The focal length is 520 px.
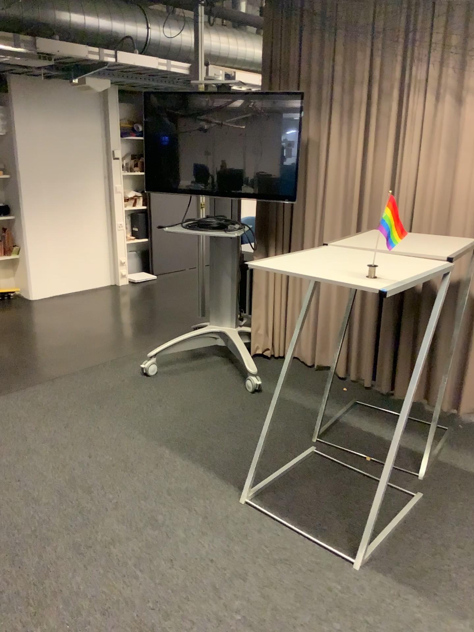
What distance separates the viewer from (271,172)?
3352mm

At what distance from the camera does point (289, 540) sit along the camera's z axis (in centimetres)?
212

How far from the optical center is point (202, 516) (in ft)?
7.39

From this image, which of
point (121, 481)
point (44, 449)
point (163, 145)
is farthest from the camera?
point (163, 145)

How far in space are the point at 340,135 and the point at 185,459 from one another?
2.17 m

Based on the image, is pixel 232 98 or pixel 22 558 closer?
pixel 22 558

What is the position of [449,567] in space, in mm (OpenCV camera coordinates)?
(811, 984, 1995)

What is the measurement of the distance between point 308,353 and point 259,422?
90cm

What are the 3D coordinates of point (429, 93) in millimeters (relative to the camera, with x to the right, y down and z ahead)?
(1059, -1177, 2869)

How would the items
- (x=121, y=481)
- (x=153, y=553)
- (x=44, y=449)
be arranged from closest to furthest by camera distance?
(x=153, y=553) → (x=121, y=481) → (x=44, y=449)

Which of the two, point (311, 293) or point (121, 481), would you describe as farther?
point (311, 293)

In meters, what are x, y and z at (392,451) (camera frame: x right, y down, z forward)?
(0.60, 0.55, 2.01)

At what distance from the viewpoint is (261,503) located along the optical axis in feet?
7.66

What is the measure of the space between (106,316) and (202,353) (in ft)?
4.43

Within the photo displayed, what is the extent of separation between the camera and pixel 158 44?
162 inches

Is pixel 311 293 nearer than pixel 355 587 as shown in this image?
No

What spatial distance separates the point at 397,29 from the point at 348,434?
2267mm

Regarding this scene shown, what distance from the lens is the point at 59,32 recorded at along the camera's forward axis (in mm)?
3791

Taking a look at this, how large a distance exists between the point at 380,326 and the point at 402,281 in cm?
151

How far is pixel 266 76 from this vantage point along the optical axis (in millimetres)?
3668

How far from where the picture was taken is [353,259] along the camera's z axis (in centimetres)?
210

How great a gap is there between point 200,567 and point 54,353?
2.49 metres

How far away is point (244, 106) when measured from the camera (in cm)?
332
